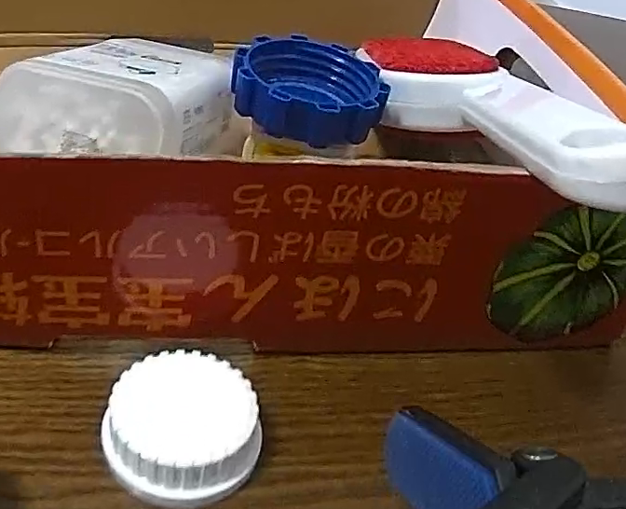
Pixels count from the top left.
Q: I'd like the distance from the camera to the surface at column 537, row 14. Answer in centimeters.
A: 28.4 centimeters.
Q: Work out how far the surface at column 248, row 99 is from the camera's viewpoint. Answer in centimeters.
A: 22.2 centimeters.
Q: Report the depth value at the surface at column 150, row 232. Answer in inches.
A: 6.4 inches.
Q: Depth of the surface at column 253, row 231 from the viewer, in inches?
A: 6.6 inches.
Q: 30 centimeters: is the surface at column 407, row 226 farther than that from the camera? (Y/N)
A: N.
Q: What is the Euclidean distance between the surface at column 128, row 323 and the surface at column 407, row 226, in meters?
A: 0.079 meters.
